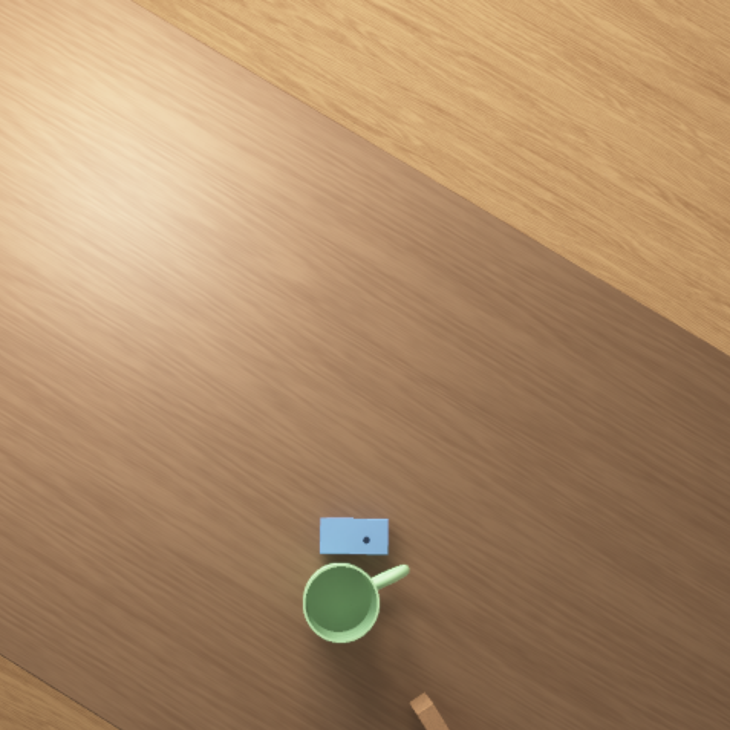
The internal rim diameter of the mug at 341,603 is 6.8 cm.
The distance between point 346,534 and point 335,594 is 6.1 cm.
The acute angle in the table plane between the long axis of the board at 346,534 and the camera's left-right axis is 1 deg.
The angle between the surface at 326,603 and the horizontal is 0 deg.
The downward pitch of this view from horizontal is 80 deg.
